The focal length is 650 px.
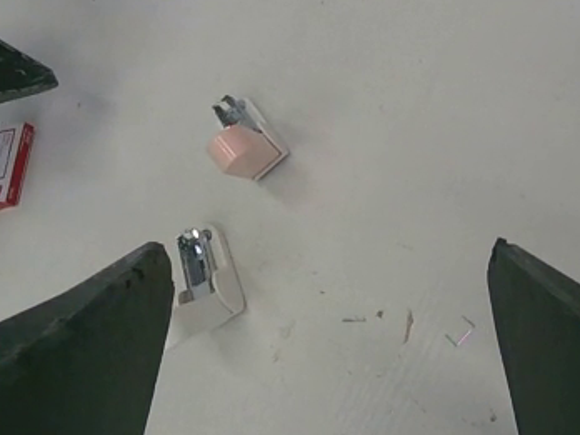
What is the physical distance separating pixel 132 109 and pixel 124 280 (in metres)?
0.37

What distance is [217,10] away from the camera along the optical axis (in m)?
0.46

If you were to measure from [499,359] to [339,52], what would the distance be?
0.21 meters

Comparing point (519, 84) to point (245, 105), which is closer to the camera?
point (519, 84)

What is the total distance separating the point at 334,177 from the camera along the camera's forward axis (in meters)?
0.36

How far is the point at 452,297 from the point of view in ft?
1.01

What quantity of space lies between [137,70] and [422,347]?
30.1 centimetres

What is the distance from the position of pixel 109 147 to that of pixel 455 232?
0.869 ft

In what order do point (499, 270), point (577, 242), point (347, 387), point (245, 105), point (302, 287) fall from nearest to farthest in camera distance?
point (499, 270)
point (577, 242)
point (347, 387)
point (302, 287)
point (245, 105)

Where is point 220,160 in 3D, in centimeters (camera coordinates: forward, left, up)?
(32.2, 3.4, 2.8)

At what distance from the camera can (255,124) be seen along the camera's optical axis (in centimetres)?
39.1

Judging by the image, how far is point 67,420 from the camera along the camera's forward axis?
9.7 cm

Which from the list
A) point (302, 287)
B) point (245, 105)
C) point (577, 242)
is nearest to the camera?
point (577, 242)

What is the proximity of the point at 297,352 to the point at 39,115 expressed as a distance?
31.3cm

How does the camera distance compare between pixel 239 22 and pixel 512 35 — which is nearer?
pixel 512 35

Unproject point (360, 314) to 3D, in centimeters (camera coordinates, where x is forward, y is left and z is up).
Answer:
(32.8, -3.6, -4.8)

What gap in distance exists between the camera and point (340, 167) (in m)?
0.36

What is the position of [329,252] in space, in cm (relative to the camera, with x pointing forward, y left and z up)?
(35.0, -2.1, -1.9)

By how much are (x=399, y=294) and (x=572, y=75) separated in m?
0.14

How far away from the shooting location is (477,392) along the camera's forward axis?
28.8 centimetres

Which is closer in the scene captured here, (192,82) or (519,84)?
(519,84)

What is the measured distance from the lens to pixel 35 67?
1.367ft

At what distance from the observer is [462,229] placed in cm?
31.7
